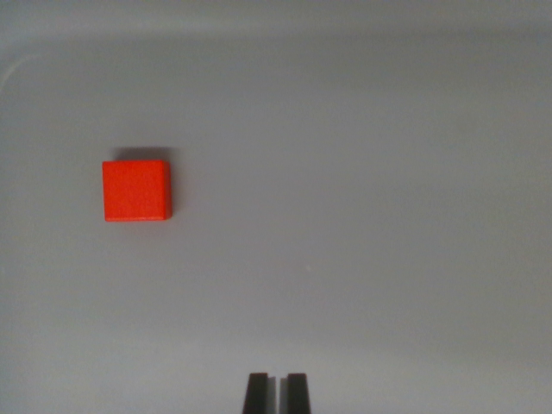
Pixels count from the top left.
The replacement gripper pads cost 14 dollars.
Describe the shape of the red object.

It is a block with a roughly square face.

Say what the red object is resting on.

It is resting on a plain grey surface.

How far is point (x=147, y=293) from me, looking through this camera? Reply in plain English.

Its depth is about 16.1 inches.

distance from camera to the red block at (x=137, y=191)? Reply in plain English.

That's 15.2 inches.

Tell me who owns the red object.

I can't tell from the photo who owns it.

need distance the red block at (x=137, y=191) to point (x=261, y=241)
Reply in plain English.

roughly 3.9 inches

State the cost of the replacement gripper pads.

14 dollars

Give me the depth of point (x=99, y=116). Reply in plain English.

I'd estimate 16.0 inches.

